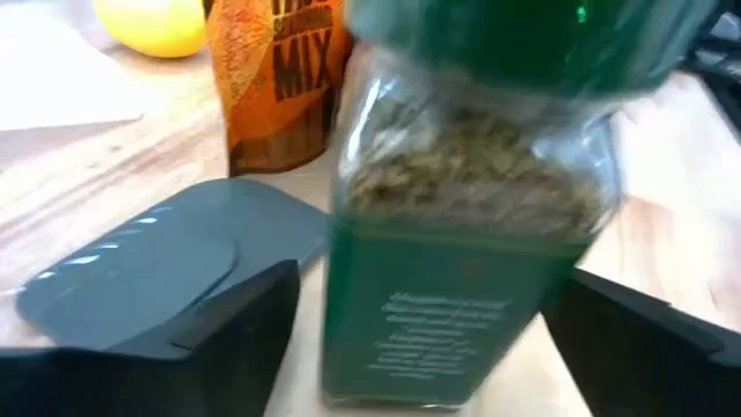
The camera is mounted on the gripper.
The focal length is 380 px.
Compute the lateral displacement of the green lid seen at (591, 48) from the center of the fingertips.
Right by 1.7 cm.
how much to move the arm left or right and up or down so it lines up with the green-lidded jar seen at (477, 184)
Right by 0.6 cm, up by 4.0 cm.
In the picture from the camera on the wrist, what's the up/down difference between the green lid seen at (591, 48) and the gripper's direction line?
Up by 5.9 cm.
